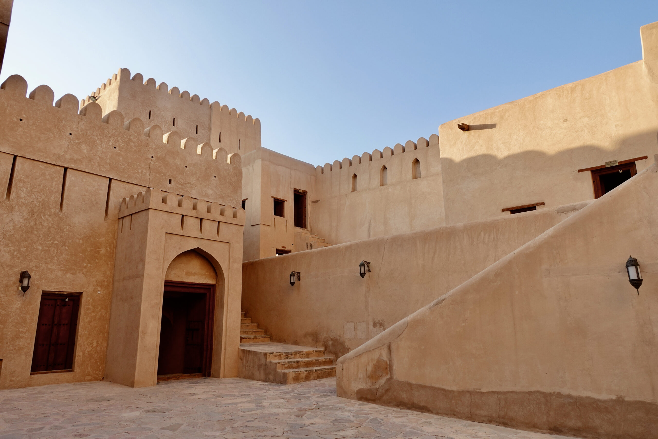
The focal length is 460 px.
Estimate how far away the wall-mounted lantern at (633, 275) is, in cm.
441.8
